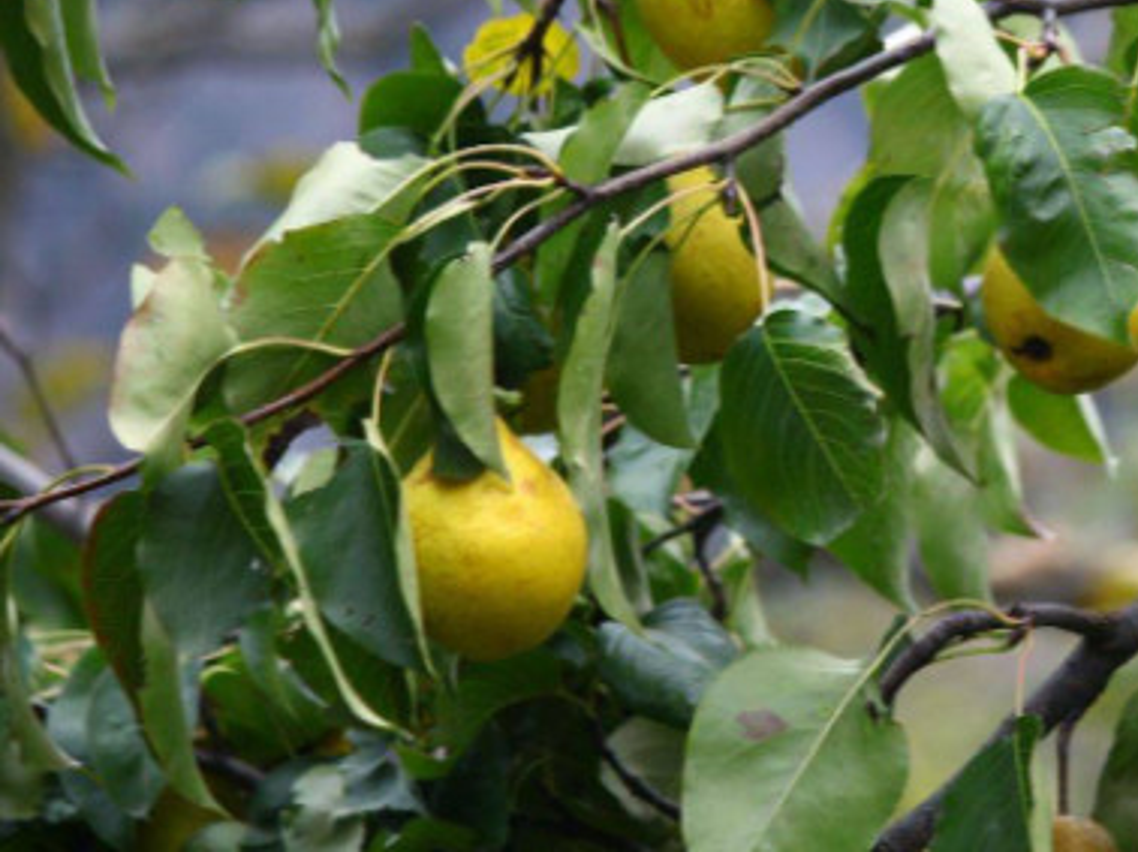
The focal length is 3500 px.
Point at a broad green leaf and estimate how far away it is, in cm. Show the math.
Pixel: (591, 426)
Endpoints: (609, 227), (609, 615)
Span in pixels = 615 - 227 = 388 px
True span ≈ 11.0 cm
Depth = focal length * true span / span in pixels = 3500 * 11.0 / 388 = 99.2 cm
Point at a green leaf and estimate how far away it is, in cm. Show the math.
Pixel: (1073, 200)
Endpoints: (1037, 76), (1121, 341)
Span in pixels = sqrt((1121 - 1037)^2 + (341 - 76)^2) = 278 px
True span ≈ 7.7 cm
Depth = focal length * true span / span in pixels = 3500 * 7.7 / 278 = 96.9 cm
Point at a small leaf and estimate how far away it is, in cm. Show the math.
Pixel: (802, 426)
Endpoints: (772, 311), (829, 537)
Span in pixels = sqrt((829 - 772)^2 + (537 - 311)^2) = 233 px
True span ≈ 6.9 cm
Depth = focal length * true span / span in pixels = 3500 * 6.9 / 233 = 103.6 cm
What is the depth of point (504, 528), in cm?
100.6
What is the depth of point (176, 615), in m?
0.99
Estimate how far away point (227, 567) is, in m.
0.99
